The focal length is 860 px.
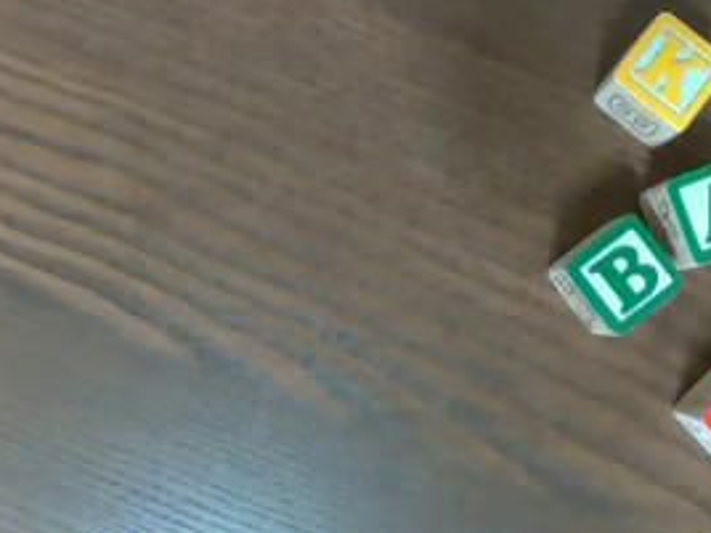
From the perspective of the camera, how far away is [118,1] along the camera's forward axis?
320 mm

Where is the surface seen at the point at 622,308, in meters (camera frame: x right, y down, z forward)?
(0.087, 0.014, 0.277)

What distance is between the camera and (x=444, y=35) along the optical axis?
1.035 feet

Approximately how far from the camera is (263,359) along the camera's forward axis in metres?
0.310

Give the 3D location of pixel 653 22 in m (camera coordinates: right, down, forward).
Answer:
(0.099, -0.081, 0.283)

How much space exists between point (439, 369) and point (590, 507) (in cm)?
7.4

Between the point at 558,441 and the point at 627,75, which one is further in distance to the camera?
the point at 558,441

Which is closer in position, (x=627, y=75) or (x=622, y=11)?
(x=627, y=75)

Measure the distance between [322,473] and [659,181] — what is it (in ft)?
0.529

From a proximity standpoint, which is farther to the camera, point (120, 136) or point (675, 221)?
point (120, 136)

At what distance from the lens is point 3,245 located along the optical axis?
0.316 m

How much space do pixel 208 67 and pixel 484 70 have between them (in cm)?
10.0

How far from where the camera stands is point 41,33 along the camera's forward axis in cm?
32.0

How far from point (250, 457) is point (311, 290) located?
2.49 inches

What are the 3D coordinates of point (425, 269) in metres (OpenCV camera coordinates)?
(0.026, 0.001, 0.310)

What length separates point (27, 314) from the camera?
0.314 metres

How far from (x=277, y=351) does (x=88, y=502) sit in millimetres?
85

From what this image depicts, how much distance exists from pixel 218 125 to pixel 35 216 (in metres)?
0.073

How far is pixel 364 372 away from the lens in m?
0.309

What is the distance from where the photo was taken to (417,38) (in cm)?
31.6

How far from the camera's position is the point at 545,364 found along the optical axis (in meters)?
0.307
